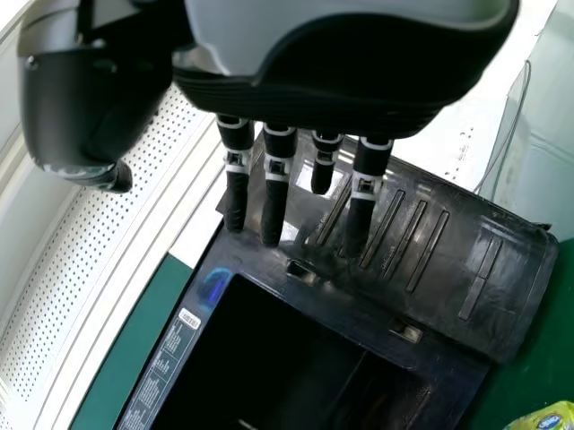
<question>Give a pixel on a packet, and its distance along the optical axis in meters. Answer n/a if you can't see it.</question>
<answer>(546, 417), 0.084 m</answer>
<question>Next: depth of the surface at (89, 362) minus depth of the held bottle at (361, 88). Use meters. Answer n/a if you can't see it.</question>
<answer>n/a</answer>
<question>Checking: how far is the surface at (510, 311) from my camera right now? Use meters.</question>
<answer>Around 0.206 m.</answer>
